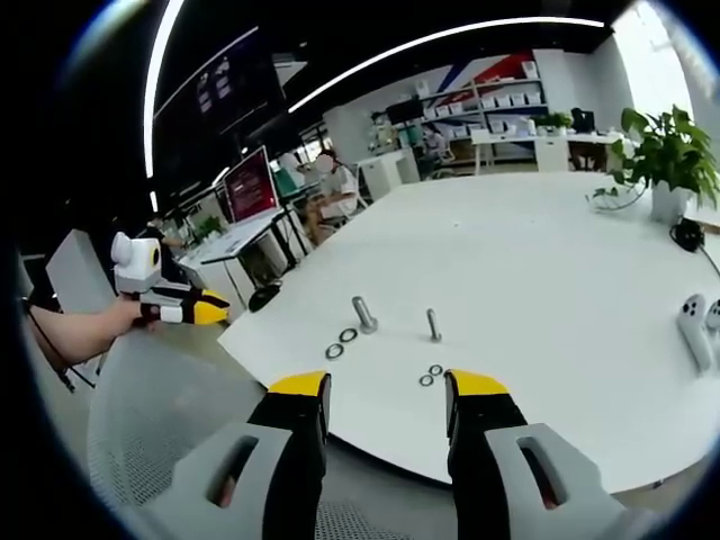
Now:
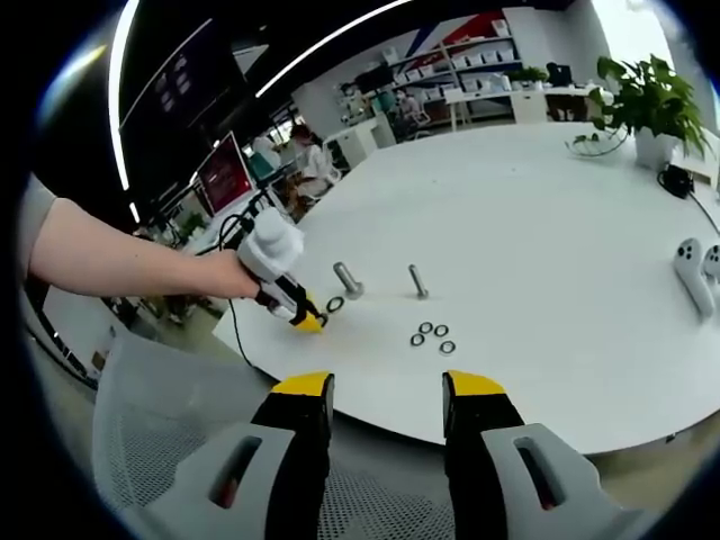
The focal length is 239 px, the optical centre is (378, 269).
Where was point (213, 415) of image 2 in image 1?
[207, 421]
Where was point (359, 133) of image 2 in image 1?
[384, 164]
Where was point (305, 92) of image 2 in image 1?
[336, 115]
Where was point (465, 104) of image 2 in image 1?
[490, 145]
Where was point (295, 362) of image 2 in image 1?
hidden
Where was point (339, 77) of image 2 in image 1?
[370, 104]
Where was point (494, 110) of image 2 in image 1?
[517, 154]
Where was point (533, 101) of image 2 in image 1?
[556, 148]
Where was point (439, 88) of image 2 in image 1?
[466, 127]
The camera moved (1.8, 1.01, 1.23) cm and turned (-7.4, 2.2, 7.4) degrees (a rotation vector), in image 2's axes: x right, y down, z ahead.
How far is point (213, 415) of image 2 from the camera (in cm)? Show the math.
Same point in image 1: (207, 421)
Lens distortion: too large to triangulate
Depth ≈ 31.7 cm
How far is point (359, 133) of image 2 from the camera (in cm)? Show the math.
Same point in image 1: (384, 164)
Lens distortion: too large to triangulate
Depth ≈ 326.0 cm
